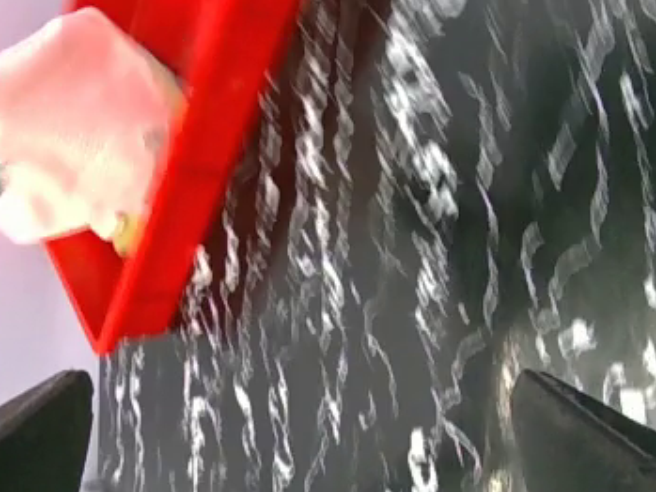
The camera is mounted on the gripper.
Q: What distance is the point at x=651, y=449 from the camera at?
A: 3.9in
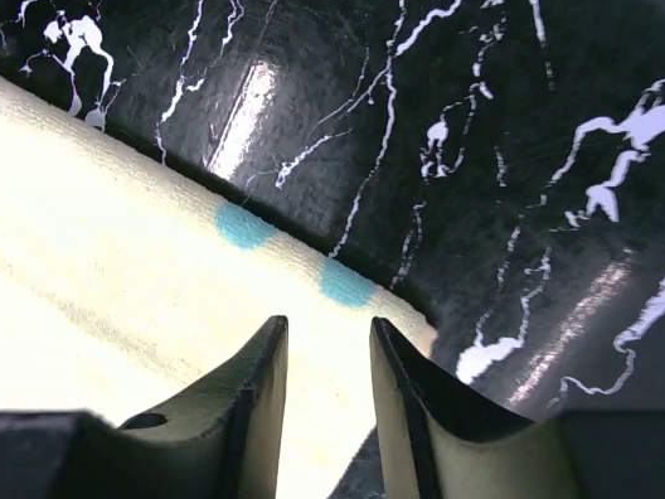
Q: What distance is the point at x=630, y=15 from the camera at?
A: 5.6in
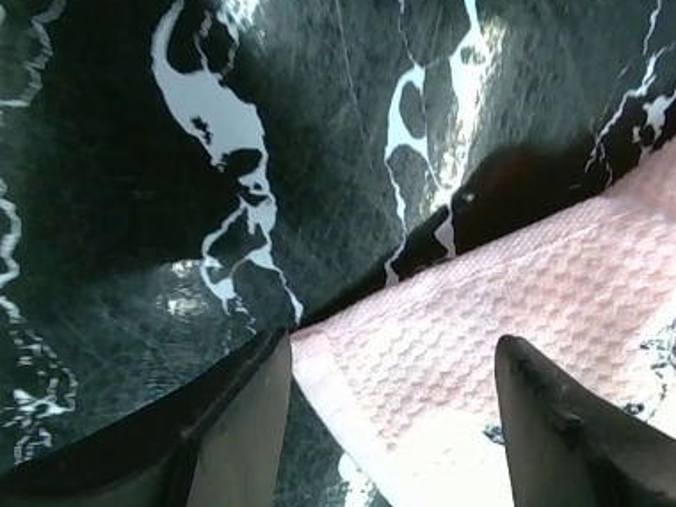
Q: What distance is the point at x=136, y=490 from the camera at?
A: 2.7in
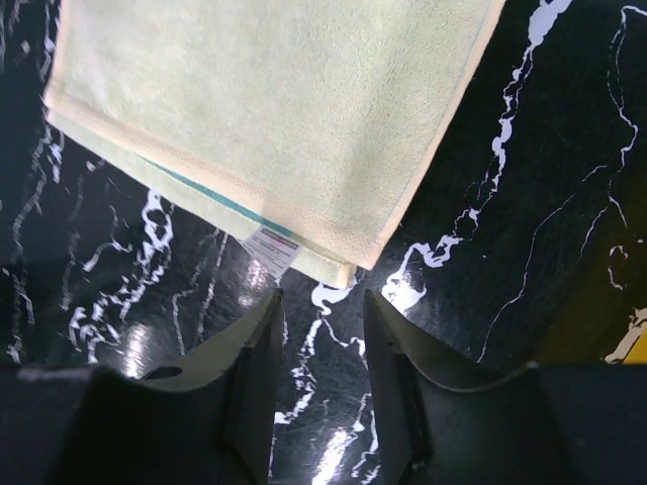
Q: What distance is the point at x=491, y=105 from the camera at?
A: 7.8in
